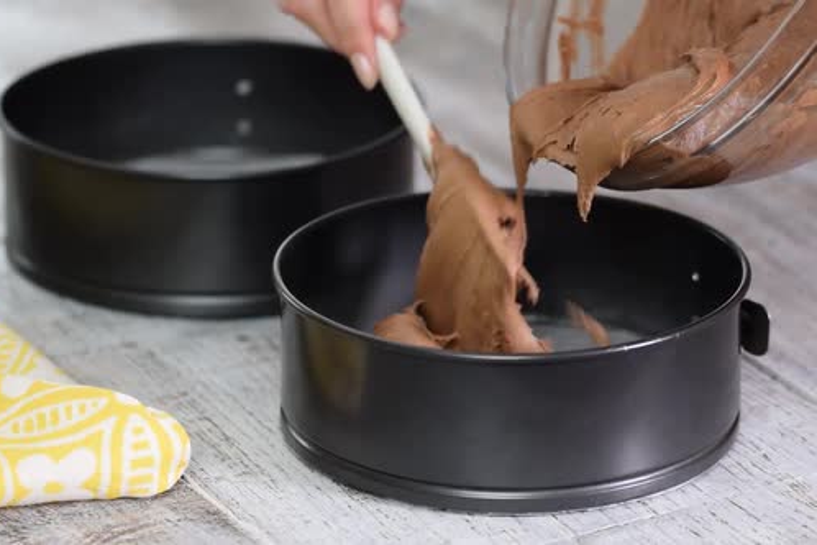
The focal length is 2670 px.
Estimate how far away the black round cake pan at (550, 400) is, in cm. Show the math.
Edge pixels: (282, 357), (768, 347)
Actual span ~ 17.9 cm
Span in the image = sqrt((768 - 282)**2 + (357 - 347)**2) = 486 px
Distance from the camera = focal length * actual span / span in the image = 2670 * 17.9 / 486 = 98.3 cm
